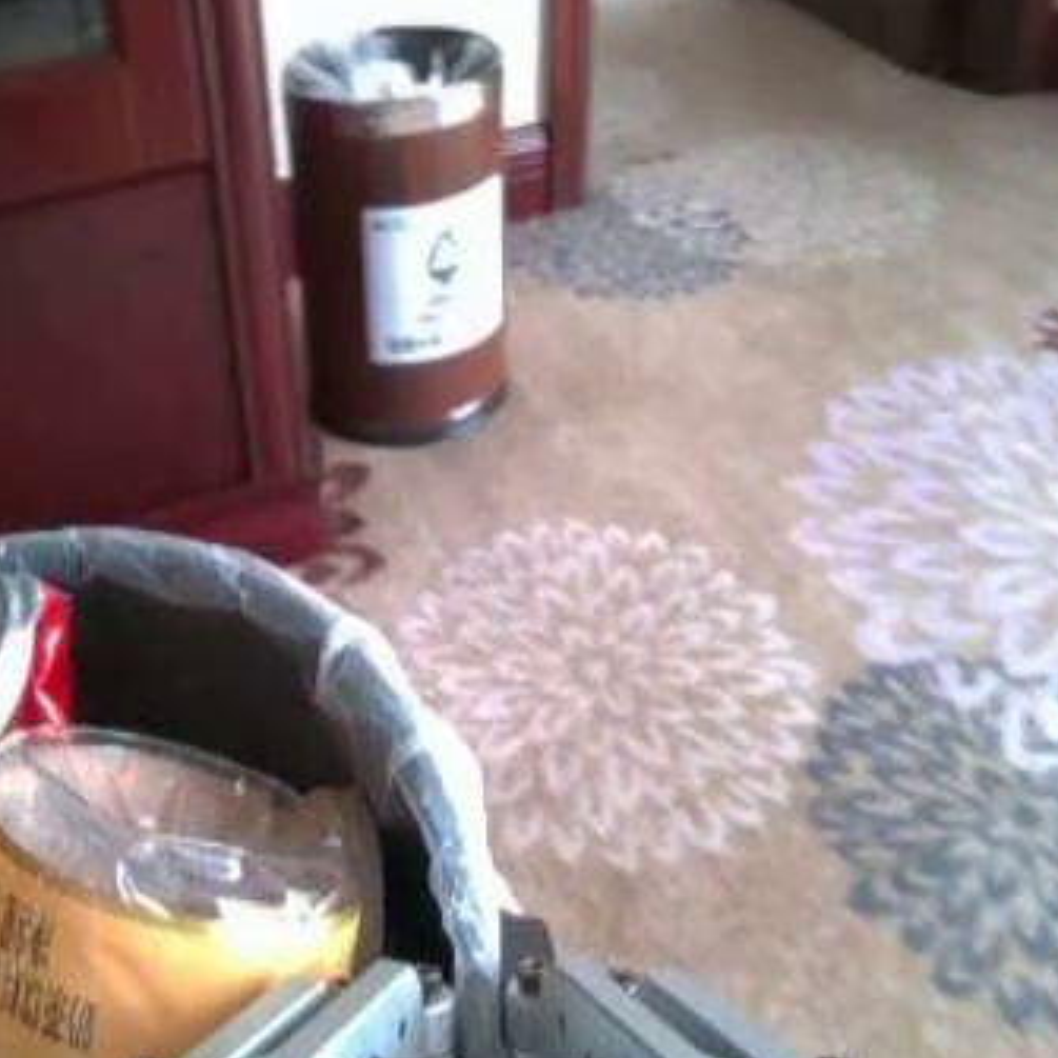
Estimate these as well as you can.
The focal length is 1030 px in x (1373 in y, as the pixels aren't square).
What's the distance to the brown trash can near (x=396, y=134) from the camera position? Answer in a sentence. In camera coordinates, the brown trash can near (x=396, y=134) has a depth of 921 mm.
